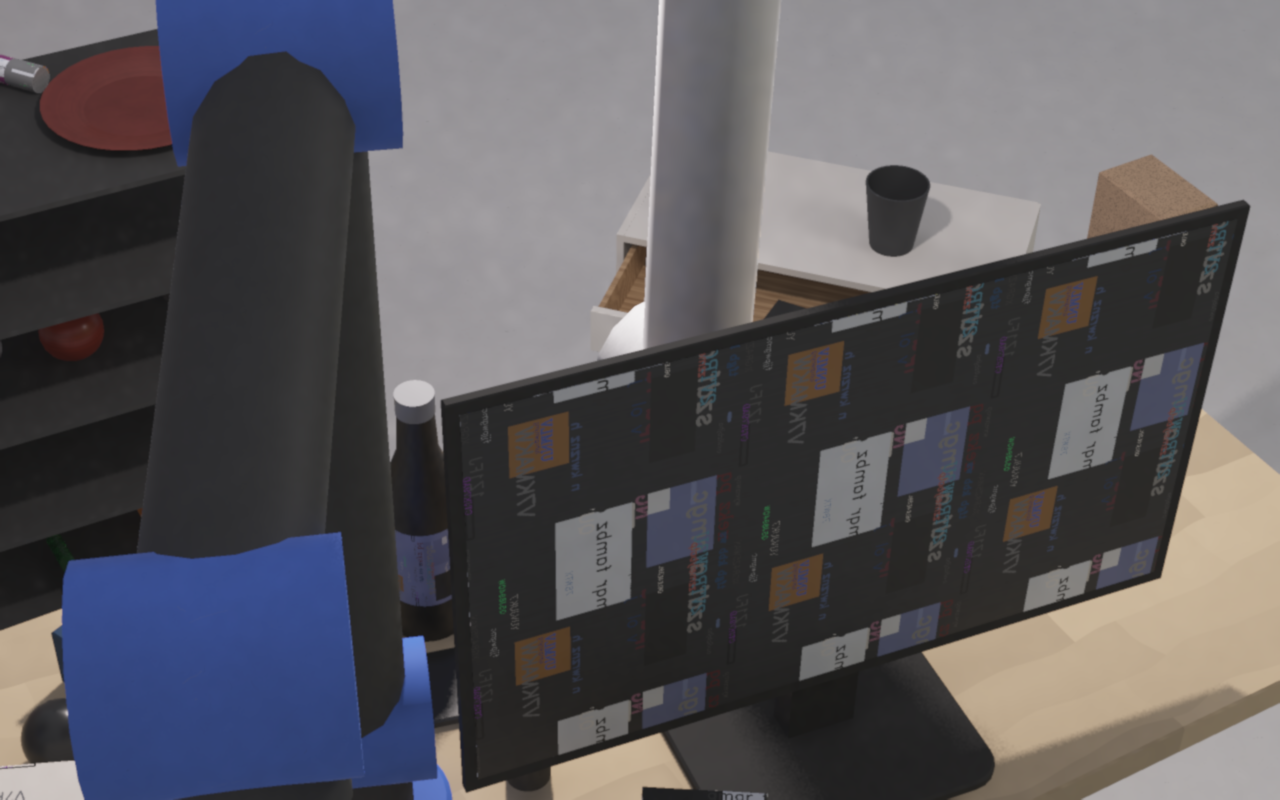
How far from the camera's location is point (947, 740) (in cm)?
161.8

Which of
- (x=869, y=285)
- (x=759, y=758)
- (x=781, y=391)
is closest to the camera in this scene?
(x=781, y=391)

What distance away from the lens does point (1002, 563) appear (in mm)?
1572

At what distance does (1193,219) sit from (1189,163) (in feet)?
8.50

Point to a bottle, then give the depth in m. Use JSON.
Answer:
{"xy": [420, 516], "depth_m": 1.614}

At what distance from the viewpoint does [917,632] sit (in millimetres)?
1583

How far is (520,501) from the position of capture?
4.389 feet

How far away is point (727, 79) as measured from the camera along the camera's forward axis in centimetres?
147.6

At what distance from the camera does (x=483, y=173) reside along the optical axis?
3857 mm

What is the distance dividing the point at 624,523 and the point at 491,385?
2.03 m

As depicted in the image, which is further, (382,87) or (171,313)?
(382,87)

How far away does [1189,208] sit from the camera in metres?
2.65

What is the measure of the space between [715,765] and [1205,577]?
46.2 cm

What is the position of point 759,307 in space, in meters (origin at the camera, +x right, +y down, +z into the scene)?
(0.167, -0.129, 3.005)

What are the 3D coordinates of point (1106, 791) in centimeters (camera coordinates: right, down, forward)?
(60.5, 50.8, 279.3)

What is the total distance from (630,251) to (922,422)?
5.235ft

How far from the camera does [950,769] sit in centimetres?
159.7

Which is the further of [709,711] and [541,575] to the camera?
[709,711]
